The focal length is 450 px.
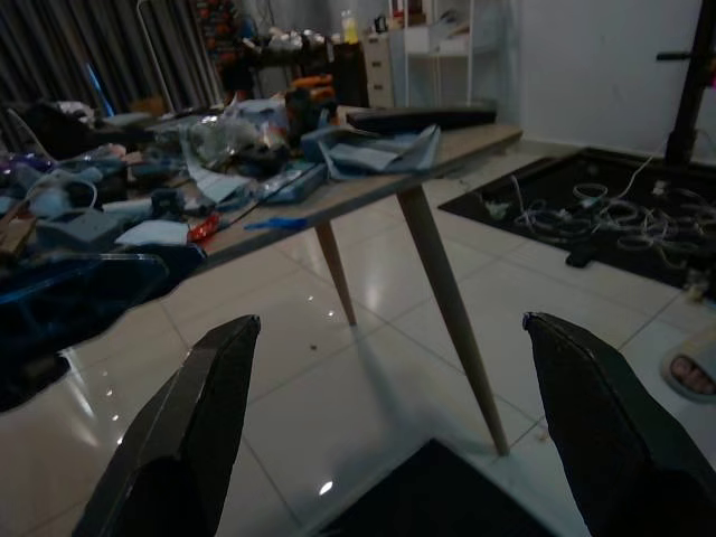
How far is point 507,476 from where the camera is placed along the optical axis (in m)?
0.908

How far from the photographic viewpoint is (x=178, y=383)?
0.081m

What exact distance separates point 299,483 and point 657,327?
1.021m

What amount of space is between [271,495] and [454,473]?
396mm

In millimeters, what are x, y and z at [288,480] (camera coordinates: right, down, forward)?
(-157, 486, 1002)

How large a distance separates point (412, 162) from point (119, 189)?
43.5cm

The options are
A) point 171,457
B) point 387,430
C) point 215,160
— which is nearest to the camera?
point 171,457

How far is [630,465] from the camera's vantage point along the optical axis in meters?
0.069

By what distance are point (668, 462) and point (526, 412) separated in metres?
1.084

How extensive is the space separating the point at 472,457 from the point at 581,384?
98.9 cm

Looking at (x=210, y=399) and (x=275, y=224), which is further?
(x=275, y=224)

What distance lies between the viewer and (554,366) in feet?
0.308

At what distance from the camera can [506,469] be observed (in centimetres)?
92.1

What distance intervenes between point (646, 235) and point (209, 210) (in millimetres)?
1563

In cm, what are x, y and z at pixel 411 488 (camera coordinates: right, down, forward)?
(10.6, 46.3, 92.4)

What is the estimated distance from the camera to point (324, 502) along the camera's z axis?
0.935m

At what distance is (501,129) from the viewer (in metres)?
0.725

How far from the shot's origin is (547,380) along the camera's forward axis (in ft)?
0.320

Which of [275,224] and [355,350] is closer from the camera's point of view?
[275,224]

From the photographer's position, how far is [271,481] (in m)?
1.007

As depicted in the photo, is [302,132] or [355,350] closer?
[302,132]

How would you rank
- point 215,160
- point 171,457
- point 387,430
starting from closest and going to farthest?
point 171,457
point 215,160
point 387,430

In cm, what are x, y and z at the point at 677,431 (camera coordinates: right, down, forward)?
(4.8, 2.6, 6.9)
